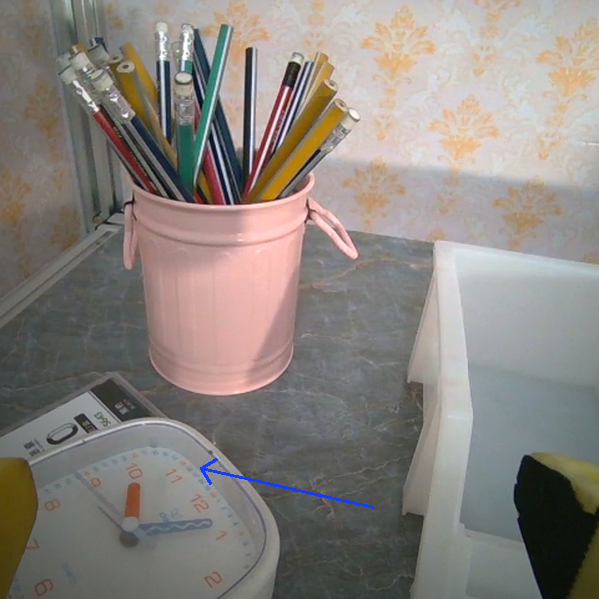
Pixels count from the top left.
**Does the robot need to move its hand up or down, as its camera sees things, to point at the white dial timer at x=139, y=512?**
down

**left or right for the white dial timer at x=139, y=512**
left

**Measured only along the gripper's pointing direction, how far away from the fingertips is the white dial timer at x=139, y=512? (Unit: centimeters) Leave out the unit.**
5.8

